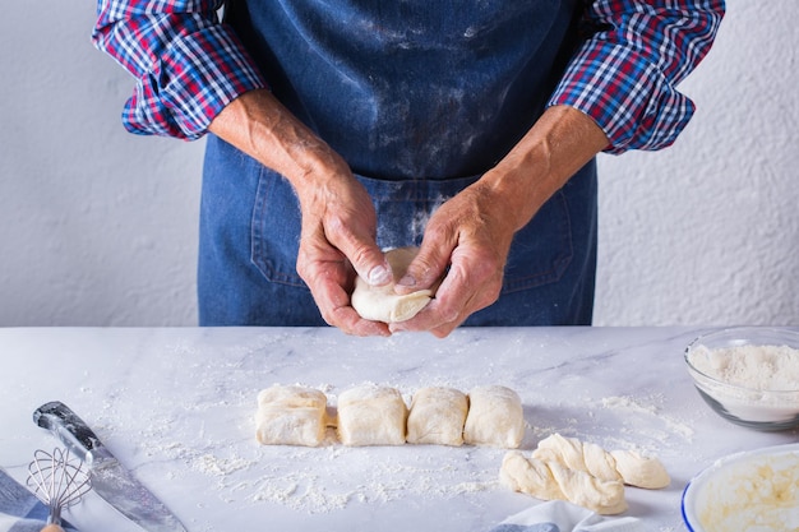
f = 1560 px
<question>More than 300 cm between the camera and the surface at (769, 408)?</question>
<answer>no</answer>
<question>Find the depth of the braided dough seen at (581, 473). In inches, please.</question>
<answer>57.2</answer>
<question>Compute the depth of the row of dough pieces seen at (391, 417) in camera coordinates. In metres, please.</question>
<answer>1.533</answer>
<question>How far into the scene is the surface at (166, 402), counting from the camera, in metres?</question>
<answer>1.612</answer>
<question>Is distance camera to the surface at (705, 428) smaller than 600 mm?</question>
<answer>no</answer>
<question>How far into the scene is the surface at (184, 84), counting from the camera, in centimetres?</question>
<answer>171.6</answer>
